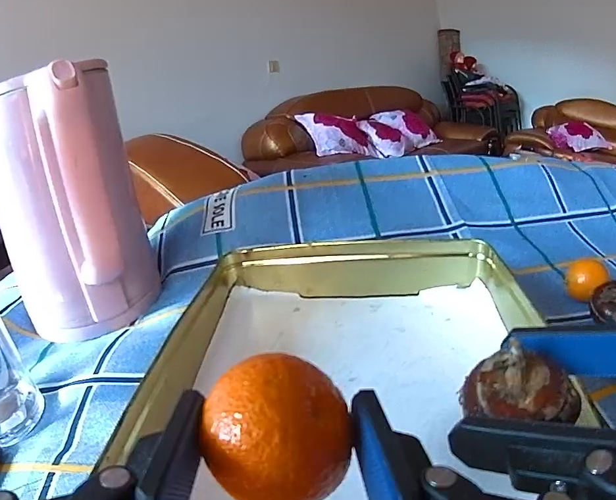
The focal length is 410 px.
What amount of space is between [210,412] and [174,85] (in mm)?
2600

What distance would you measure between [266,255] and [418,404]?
0.154 meters

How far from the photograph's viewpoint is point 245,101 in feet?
8.792

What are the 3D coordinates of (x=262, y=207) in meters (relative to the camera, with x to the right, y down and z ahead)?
(-0.046, -0.044, 0.409)

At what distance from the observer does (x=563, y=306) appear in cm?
26.8

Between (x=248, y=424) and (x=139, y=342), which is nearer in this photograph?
(x=248, y=424)

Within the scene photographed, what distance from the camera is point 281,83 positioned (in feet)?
9.307

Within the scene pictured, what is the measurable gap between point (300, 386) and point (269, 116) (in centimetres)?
284.3

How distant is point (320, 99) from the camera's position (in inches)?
112.33

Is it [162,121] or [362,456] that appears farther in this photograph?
[162,121]

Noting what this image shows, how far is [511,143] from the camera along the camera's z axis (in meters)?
3.106

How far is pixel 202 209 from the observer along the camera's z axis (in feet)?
1.401

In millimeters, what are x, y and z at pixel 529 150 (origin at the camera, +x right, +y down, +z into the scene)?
(1869, -881, 2969)

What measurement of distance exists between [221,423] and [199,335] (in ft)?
0.500

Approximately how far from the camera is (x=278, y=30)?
2.709 m

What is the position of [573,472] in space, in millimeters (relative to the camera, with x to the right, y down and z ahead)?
(66, 50, 70)

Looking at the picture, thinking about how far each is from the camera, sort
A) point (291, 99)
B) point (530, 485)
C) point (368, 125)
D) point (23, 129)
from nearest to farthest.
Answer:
point (530, 485)
point (23, 129)
point (368, 125)
point (291, 99)

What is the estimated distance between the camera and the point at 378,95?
316.2 centimetres

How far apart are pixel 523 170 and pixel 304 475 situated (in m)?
0.450

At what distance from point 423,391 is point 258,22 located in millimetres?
2971

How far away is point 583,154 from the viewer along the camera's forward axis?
101.53 inches

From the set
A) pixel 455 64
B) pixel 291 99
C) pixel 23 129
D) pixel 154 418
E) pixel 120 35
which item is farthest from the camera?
pixel 455 64

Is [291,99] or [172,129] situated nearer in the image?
[172,129]
